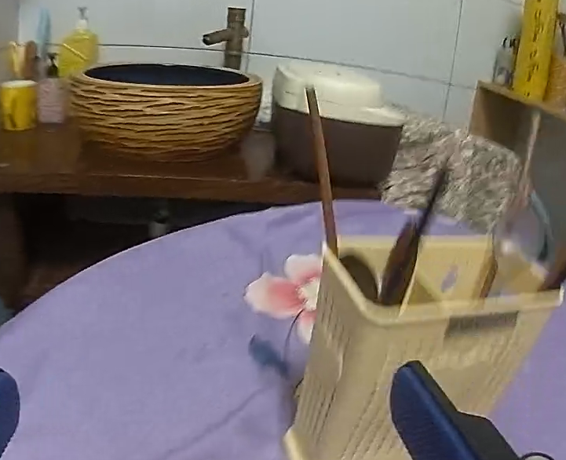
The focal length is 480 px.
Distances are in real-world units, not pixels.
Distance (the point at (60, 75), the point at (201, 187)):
52 cm
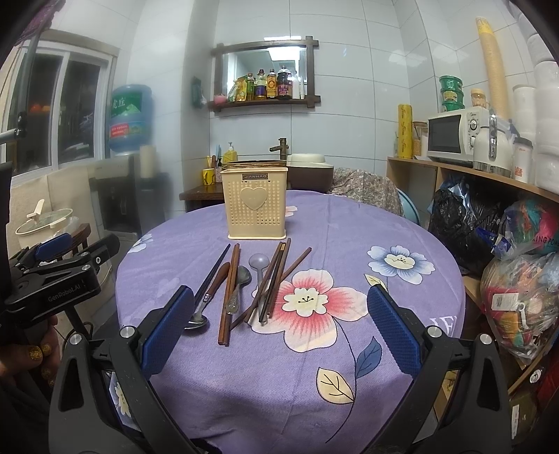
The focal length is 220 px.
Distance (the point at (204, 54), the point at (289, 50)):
61 cm
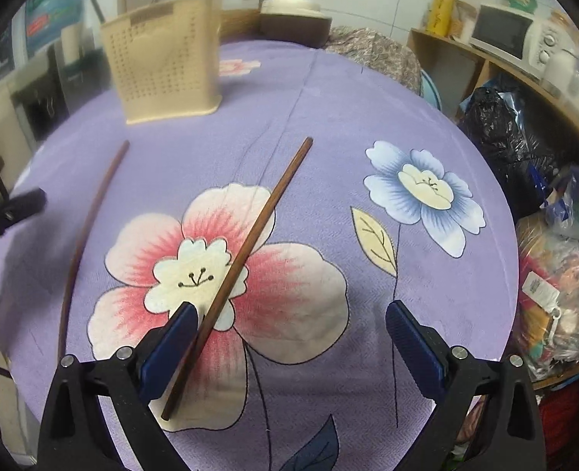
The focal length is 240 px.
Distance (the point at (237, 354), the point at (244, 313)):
2 cm
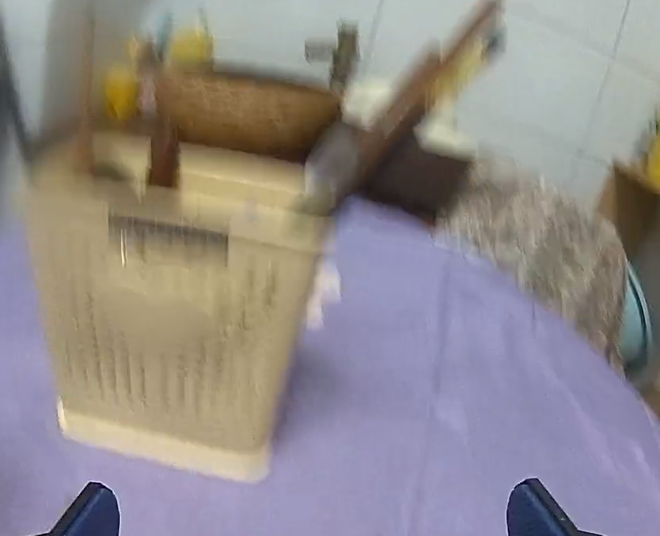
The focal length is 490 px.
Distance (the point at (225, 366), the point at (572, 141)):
121 cm
